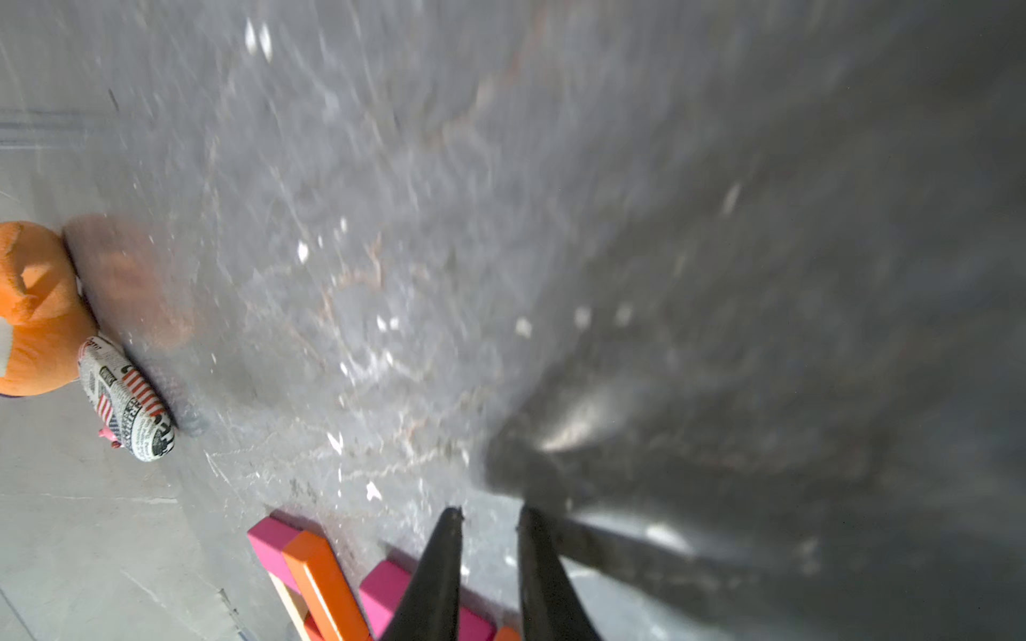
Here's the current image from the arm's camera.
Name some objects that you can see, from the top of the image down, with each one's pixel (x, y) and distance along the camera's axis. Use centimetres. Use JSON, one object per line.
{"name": "pink wooden block", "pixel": [270, 537], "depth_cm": 22.6}
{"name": "orange wooden block", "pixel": [311, 561], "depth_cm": 18.9}
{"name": "orange wooden block", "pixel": [297, 610], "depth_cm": 23.5}

